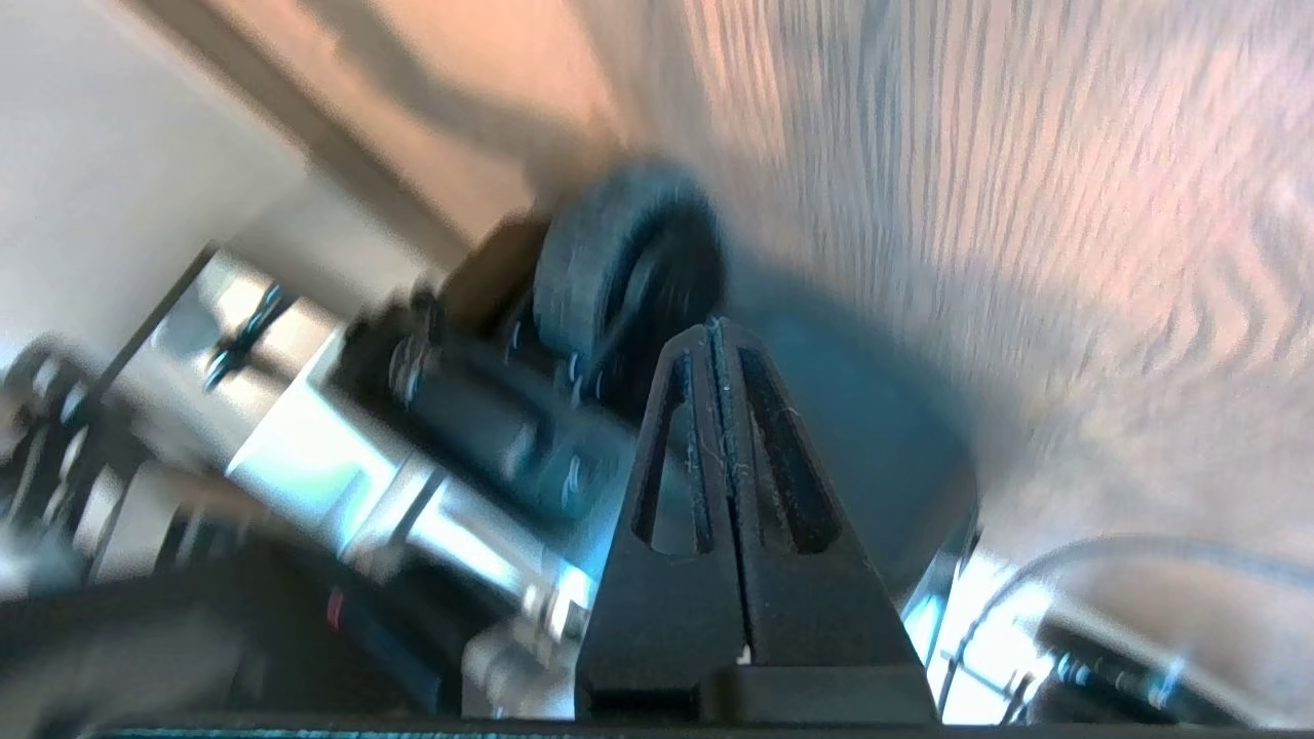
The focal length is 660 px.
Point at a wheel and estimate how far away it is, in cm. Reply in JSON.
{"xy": [641, 211], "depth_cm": 39.3}
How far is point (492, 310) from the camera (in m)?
0.447
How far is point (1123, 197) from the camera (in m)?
0.243
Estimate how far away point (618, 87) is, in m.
0.391
